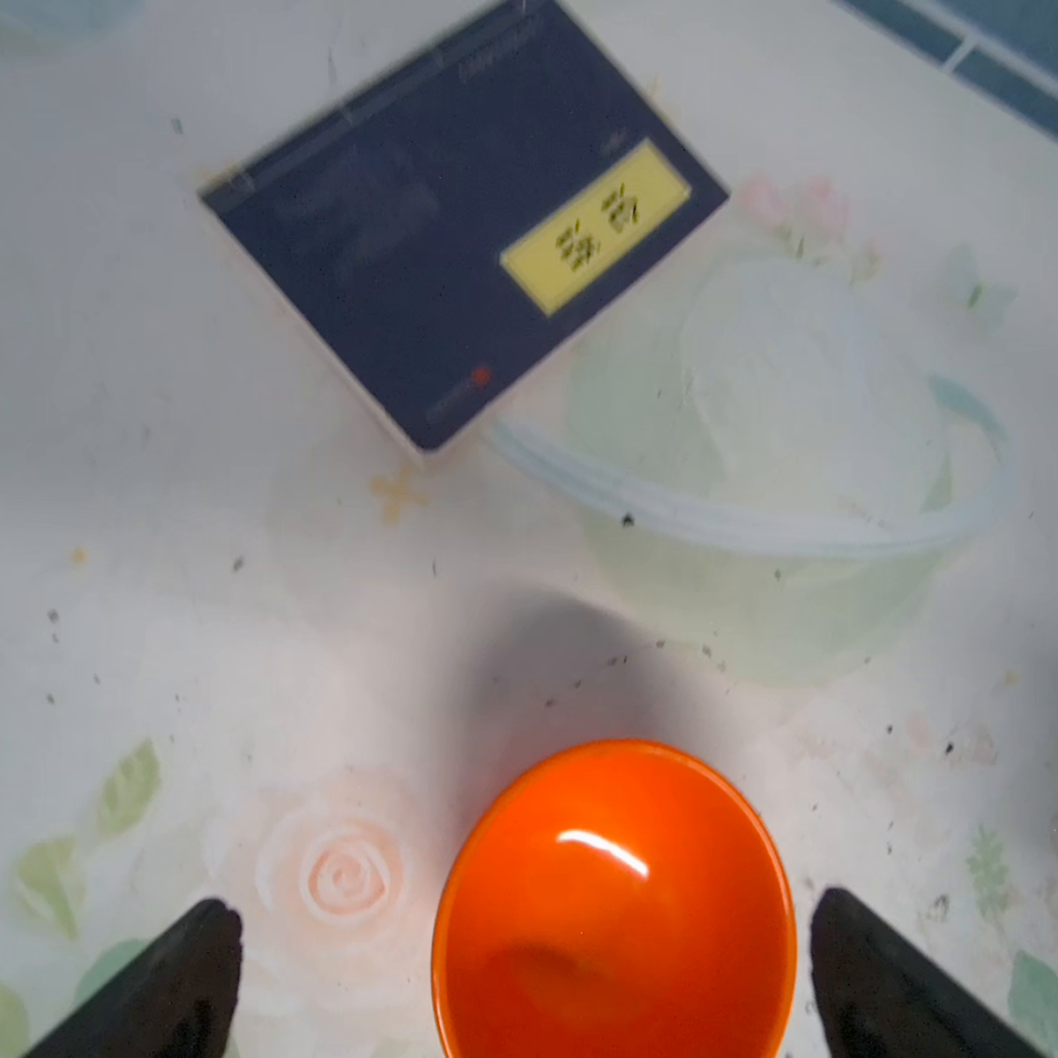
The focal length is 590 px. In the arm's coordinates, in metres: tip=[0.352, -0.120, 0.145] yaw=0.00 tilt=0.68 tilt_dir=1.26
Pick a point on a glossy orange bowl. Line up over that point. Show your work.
Glossy orange bowl: at (614, 923)
Spot straight below the gripper: (440, 766)
Offset right in the picture ≈ 0.061 m
Offset up in the picture ≈ -0.050 m
Picture right, in the arm's axes = (cos(yaw), sin(yaw)) = (cos(0.00), sin(0.00)) = (1.000, 0.000)
Picture up, in the arm's axes = (-sin(yaw), cos(yaw)) = (0.000, 1.000)
Move = offset right * picture right + offset up * picture up = 0.061 * (1.000, 0.000) + (-0.050) * (0.000, 1.000) = (0.061, -0.050) m
Goal = tip + move = (0.352, -0.120) + (0.061, -0.050) = (0.413, -0.170) m
Distance to move = sqrt(0.061^2 + (-0.050)^2) = 0.079 m
Lined up already (within 0.02 m)? 0.079 >= 0.02, so no
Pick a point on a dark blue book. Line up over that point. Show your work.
Dark blue book: at (466, 207)
Spot straight below the gripper: (440, 766)
Offset right in the picture ≈ 0.005 m
Offset up in the picture ≈ 0.210 m
Picture right, in the arm's axes = (cos(yaw), sin(yaw)) = (cos(0.00), sin(0.00)) = (1.000, 0.000)
Picture up, in the arm's axes = (-sin(yaw), cos(yaw)) = (0.000, 1.000)
Move = offset right * picture right + offset up * picture up = 0.005 * (1.000, 0.000) + 0.210 * (0.000, 1.000) = (0.005, 0.210) m
Goal = tip + move = (0.352, -0.120) + (0.005, 0.210) = (0.357, 0.090) m
Distance to move = sqrt(0.005^2 + 0.210^2) = 0.210 m
Lined up already (within 0.02 m)? 0.210 >= 0.02, so no
